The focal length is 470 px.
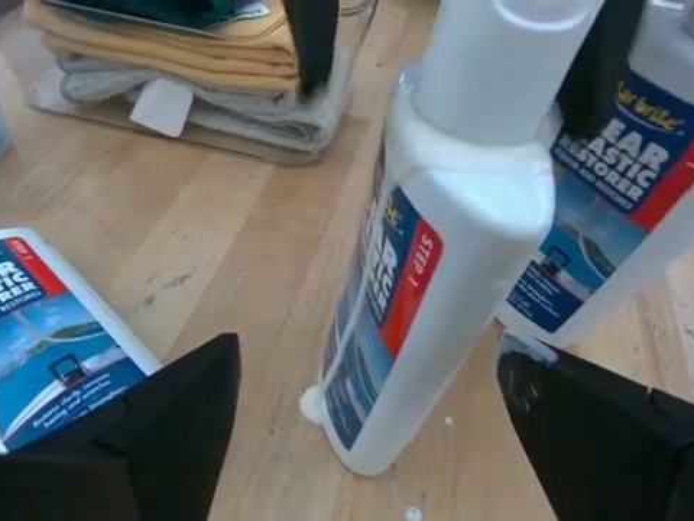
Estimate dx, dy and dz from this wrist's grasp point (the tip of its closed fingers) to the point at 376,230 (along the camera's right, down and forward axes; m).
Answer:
(0.003, -0.028, 0.010)

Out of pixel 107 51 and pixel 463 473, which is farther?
pixel 107 51

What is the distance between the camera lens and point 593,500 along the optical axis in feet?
0.250

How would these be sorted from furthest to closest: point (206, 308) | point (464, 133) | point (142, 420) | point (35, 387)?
point (206, 308) > point (35, 387) > point (464, 133) > point (142, 420)

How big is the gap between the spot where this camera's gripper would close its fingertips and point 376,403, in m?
0.049

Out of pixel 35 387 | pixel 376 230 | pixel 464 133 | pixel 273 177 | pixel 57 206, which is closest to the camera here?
pixel 464 133

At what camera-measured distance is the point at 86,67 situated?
29.4 centimetres

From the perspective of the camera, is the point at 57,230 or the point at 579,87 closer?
the point at 579,87

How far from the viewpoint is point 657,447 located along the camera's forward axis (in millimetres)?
63

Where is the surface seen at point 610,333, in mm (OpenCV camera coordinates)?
(145, 40, 264)

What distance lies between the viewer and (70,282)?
201 millimetres

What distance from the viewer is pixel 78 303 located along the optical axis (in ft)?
0.635

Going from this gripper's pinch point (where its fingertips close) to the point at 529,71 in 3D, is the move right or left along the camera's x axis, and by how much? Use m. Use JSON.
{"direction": "right", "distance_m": 0.027}

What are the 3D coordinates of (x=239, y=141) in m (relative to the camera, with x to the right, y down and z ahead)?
(-0.074, -0.082, 0.318)

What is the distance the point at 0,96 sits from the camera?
0.321m

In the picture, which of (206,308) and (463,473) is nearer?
(463,473)

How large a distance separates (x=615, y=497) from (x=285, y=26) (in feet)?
0.925

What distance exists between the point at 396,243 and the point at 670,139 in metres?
0.117

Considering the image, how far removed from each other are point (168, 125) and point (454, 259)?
0.266 metres

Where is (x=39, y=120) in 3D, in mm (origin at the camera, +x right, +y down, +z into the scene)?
(-212, -96, 310)

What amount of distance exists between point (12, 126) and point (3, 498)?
0.347 m

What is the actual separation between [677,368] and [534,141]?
8.86 inches

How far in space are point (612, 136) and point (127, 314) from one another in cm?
22.4

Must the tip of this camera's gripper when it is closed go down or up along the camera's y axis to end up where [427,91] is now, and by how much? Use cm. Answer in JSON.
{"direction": "up", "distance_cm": 5.4}

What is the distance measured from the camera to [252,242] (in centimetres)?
26.9

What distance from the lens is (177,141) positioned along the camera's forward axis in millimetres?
317

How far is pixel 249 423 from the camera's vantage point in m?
0.200
